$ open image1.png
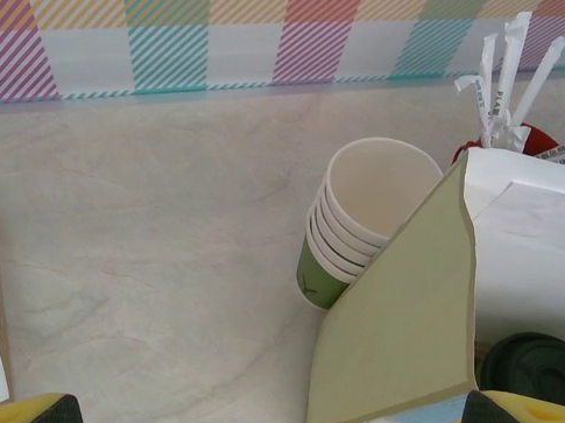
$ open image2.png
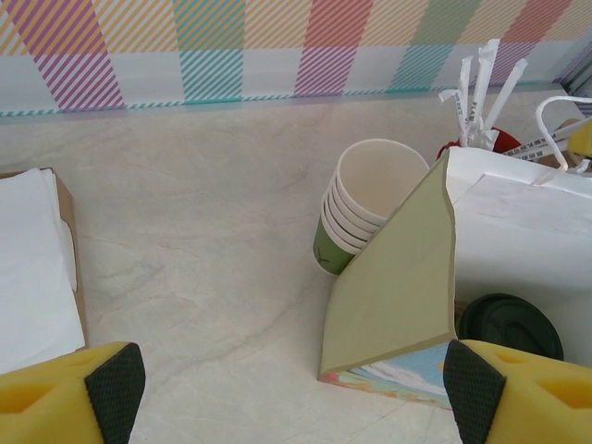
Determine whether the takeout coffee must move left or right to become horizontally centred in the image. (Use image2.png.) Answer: Left.
